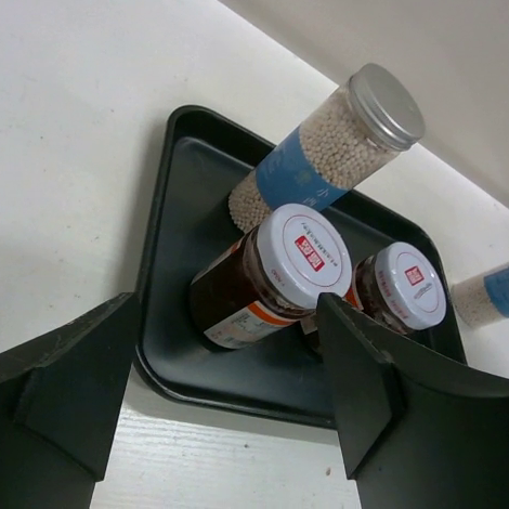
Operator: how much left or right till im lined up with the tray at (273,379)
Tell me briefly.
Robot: Measured left/right from the fingertips, the tray at (273,379) sits 2.9 cm right.
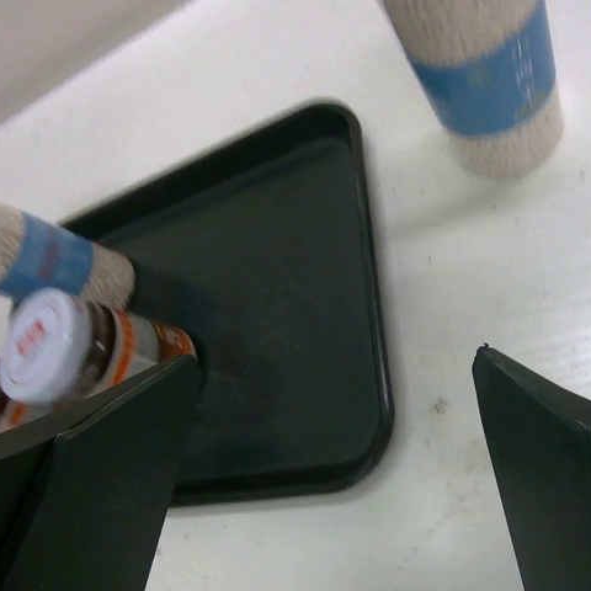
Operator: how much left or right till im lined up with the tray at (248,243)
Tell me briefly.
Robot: Measured left/right from the fingertips, the tray at (248,243) sits 6.5 cm left.
